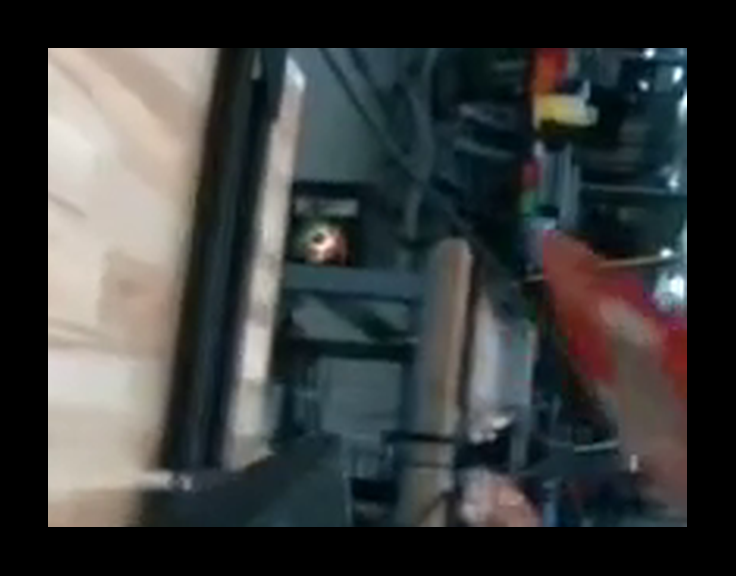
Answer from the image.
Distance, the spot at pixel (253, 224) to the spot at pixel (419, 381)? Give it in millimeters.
roughly 1307 mm
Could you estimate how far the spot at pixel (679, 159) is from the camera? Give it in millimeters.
roughly 4139 mm
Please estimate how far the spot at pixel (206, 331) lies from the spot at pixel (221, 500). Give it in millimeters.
roughly 607 mm
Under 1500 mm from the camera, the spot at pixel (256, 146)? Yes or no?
yes
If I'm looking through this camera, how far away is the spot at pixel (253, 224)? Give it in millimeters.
roughly 736 mm
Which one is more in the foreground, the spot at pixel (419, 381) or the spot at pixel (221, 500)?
the spot at pixel (221, 500)
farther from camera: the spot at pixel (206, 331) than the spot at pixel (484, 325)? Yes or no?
no
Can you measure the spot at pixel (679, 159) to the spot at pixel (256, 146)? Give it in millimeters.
roughly 3697 mm
